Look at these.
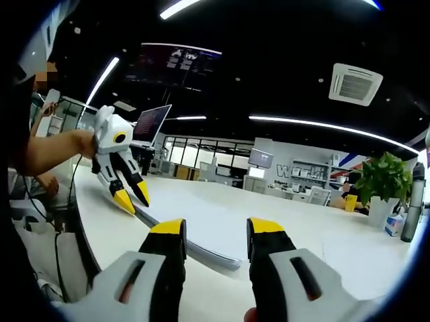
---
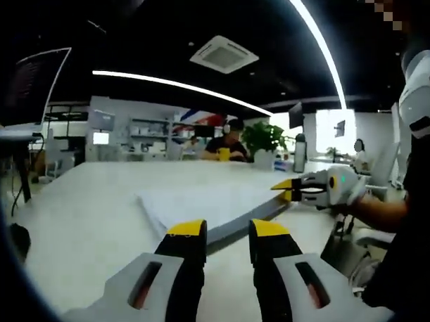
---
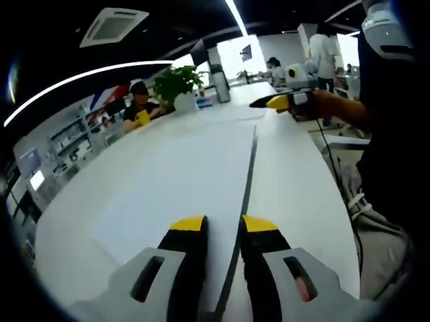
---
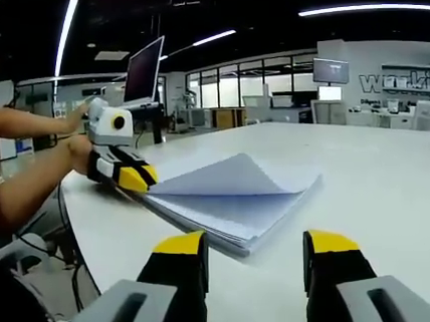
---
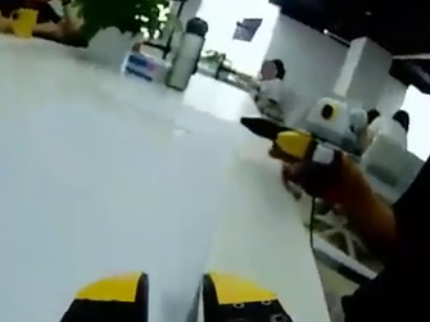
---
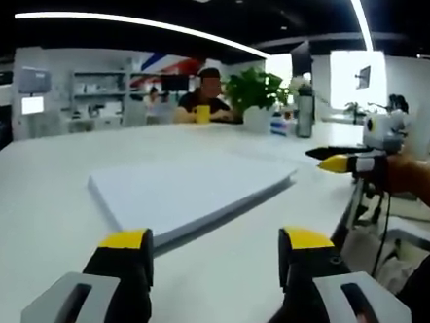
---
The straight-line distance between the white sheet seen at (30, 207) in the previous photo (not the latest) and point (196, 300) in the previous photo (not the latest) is 111 mm.
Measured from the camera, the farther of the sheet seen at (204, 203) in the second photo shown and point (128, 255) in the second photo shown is the sheet seen at (204, 203) in the second photo shown.
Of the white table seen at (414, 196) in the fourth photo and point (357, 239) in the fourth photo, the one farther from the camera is the white table seen at (414, 196) in the fourth photo.
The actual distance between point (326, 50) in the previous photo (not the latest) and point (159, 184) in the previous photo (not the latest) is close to 5970 mm.
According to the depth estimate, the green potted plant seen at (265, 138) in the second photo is 882 mm from the camera.
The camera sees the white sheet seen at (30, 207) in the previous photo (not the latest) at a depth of 125 mm.
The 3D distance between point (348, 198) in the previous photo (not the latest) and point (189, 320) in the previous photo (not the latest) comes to 340 mm.
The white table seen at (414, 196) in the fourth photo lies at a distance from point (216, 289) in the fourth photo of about 291 mm.
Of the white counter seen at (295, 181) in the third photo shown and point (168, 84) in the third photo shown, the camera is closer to the white counter seen at (295, 181) in the third photo shown.
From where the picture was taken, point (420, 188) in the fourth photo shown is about 212 mm away.
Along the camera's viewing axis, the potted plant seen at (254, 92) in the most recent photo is 895 mm out.
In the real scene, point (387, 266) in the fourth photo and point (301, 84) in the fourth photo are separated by 5585 mm, point to point.
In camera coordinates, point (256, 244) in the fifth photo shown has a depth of 228 mm.
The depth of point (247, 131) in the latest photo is 996 mm.
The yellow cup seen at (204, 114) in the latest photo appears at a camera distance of 1337 mm.
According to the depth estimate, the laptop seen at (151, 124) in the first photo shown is 698 mm from the camera.
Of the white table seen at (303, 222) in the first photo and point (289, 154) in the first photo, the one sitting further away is point (289, 154) in the first photo.
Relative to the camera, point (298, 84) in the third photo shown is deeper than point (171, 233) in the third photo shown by 190 mm.
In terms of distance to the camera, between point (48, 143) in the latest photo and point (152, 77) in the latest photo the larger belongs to point (152, 77) in the latest photo.
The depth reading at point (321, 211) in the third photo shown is 108 mm.
